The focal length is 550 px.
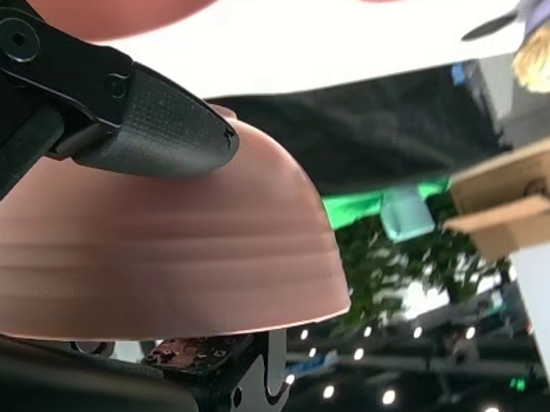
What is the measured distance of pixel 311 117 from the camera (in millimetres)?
936

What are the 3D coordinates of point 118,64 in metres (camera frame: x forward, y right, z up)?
(0.095, -0.027, 0.025)

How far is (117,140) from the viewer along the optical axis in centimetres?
9.5

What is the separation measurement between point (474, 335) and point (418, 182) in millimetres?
4213

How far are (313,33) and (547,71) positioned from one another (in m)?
0.23

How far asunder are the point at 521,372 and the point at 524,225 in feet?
9.70

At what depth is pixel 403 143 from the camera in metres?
1.02

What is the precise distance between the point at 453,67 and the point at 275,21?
0.66 meters

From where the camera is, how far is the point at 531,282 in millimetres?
2663

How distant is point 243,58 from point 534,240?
191.8cm

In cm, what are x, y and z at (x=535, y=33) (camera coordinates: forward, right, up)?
(55.6, 24.2, 16.0)

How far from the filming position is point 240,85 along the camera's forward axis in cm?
58.1

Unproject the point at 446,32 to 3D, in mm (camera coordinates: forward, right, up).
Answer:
(630, 182, 186)

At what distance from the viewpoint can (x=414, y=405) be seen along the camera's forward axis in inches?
196.10

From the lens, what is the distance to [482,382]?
4.73 m

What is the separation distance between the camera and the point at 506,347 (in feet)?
15.32

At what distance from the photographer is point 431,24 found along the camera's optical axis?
1.942ft

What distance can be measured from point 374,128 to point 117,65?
92.1 centimetres
